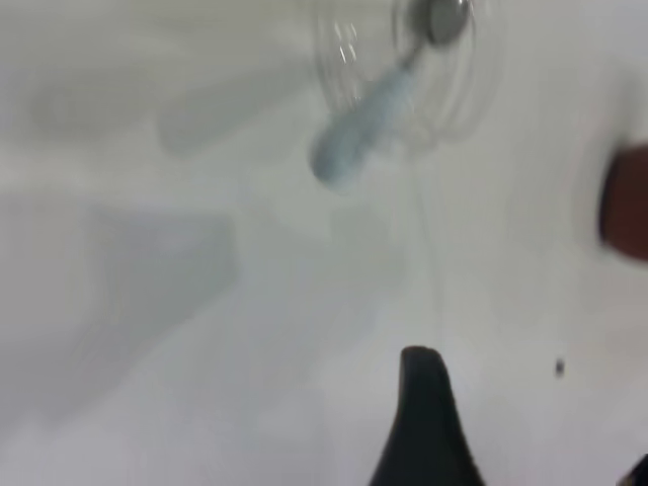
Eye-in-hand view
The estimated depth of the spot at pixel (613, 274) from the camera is 50.2 centimetres.
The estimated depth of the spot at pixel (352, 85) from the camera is 22.0 centimetres.
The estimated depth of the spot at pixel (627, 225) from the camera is 43.2 centimetres.
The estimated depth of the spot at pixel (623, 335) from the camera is 55.7 centimetres.
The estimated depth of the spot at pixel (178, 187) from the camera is 17.3 centimetres.
